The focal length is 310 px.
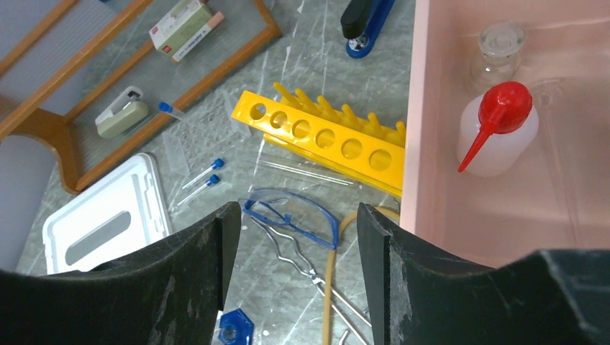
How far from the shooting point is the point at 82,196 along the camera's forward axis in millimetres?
584

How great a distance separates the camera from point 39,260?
0.614 m

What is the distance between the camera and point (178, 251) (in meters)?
0.086

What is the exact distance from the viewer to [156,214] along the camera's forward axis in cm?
50.5

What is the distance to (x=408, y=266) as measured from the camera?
0.073 meters

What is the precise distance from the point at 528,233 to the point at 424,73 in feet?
0.679

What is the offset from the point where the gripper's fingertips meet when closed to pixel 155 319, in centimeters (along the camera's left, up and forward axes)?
(2.8, -1.4, -8.1)

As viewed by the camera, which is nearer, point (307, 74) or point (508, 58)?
point (508, 58)

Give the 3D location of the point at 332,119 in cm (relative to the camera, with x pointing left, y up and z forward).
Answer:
(-2.7, 6.3, 38.2)

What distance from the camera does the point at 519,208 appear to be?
0.326 m

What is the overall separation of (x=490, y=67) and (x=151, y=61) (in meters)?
0.584

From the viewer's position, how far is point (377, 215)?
4.78 inches

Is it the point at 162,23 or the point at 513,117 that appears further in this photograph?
the point at 162,23

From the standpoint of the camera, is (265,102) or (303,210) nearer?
(265,102)

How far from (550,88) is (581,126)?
52 millimetres

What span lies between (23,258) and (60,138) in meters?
0.262

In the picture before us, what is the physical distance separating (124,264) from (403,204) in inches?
7.78

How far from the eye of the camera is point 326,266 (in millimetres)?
388

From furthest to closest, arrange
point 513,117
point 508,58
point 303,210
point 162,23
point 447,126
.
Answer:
point 162,23 > point 303,210 > point 447,126 > point 508,58 > point 513,117

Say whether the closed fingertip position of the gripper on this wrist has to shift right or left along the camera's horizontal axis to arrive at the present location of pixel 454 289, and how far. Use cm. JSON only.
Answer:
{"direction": "right", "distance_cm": 2.9}

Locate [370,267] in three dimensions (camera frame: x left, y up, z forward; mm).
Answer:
(-22, -36, 115)

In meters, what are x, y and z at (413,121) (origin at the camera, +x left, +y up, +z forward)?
(-0.081, 0.039, 0.245)

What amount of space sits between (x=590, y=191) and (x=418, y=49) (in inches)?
9.03

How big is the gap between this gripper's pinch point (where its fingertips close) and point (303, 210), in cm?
27.6

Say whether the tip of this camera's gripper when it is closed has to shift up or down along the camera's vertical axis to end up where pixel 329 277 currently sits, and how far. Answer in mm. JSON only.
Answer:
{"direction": "down", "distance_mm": 113}

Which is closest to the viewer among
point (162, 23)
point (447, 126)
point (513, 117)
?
point (513, 117)

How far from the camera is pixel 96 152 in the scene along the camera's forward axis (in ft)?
2.019
